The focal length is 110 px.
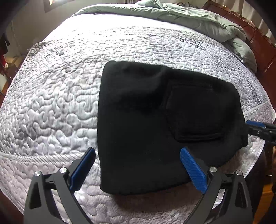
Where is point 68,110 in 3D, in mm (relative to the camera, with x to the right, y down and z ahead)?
(-139, -13, 180)

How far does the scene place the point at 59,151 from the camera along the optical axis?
0.494 feet

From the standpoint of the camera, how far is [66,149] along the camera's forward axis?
0.154 metres

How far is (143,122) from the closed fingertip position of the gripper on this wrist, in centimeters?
3.2

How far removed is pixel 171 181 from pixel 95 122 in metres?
0.154

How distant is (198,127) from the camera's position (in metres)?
0.144

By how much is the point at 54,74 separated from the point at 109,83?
0.220 meters

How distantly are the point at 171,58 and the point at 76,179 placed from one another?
1.170 feet

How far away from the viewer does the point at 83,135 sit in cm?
17.0

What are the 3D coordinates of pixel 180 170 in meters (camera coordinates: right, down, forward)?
(0.053, 0.066, 0.111)

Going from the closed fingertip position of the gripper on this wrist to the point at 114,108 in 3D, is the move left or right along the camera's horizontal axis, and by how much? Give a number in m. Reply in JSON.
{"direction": "left", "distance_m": 0.032}

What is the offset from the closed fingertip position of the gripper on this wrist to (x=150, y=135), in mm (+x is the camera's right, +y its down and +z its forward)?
(16, -11, 9)

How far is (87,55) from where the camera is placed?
0.864 feet

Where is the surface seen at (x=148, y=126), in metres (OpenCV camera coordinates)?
(0.015, 0.012, 0.144)

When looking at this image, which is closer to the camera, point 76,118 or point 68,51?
point 76,118

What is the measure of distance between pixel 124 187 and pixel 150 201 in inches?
2.58

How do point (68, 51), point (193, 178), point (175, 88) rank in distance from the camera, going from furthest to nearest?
1. point (68, 51)
2. point (175, 88)
3. point (193, 178)

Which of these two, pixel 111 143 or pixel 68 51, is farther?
pixel 68 51

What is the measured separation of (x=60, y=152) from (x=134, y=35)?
491mm

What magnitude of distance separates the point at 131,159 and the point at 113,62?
16.5 centimetres

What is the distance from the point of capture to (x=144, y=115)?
0.486ft

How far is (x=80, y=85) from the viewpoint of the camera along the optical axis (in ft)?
0.683

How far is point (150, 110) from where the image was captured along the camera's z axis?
0.502ft

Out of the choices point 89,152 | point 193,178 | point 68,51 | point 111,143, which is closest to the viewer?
point 193,178

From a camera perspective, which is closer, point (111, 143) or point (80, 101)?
point (111, 143)

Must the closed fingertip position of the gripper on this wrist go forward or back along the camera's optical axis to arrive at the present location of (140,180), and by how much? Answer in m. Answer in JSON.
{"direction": "back", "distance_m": 0.026}

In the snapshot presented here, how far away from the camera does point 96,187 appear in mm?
129
